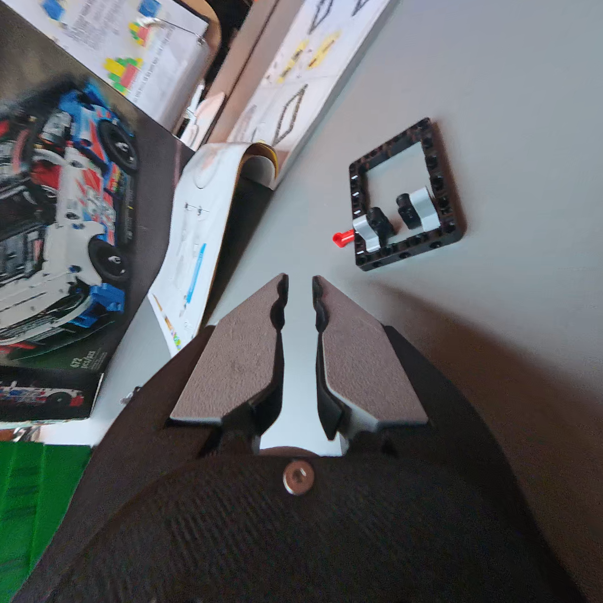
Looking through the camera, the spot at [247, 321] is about 9.7 cm away.
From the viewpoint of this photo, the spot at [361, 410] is 6.6 cm away.
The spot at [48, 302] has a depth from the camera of 34.1 cm.
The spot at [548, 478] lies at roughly 8.6 cm from the camera.
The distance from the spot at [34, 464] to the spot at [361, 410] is 42.0 cm.
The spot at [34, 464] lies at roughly 28.8 cm from the camera.
